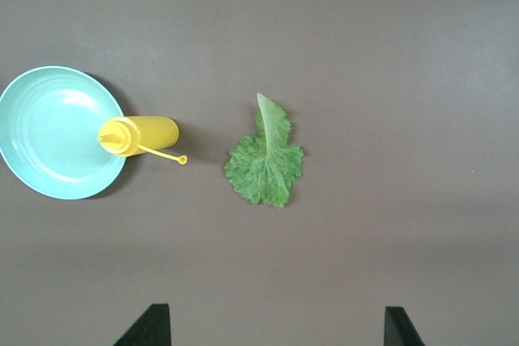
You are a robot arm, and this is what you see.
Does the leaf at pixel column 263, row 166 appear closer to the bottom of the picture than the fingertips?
No.
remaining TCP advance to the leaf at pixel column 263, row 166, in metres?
I'd say 0.407 metres.
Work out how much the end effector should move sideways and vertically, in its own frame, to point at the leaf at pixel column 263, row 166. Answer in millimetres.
Move the gripper 49 millimetres left and 37 millimetres up.
